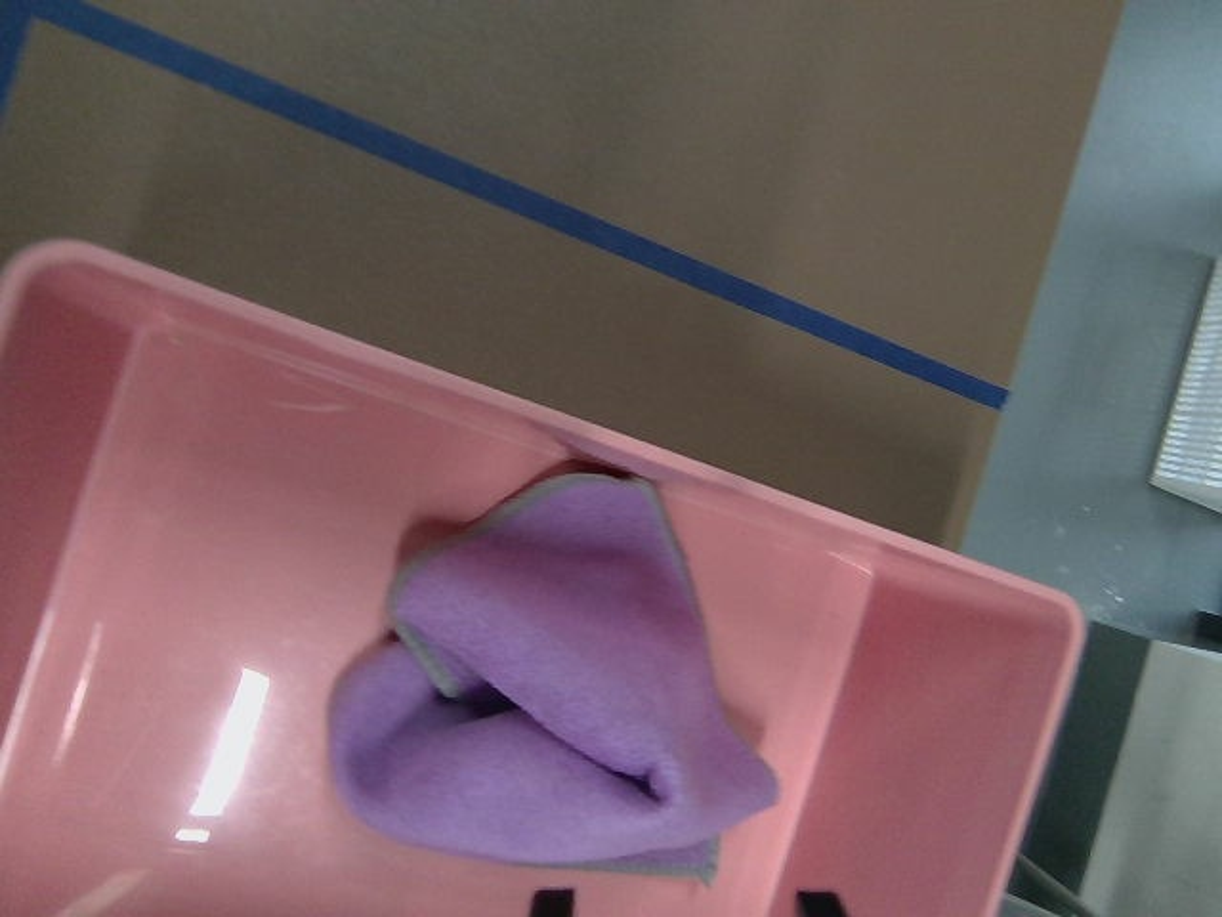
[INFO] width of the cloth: 13.6 cm.
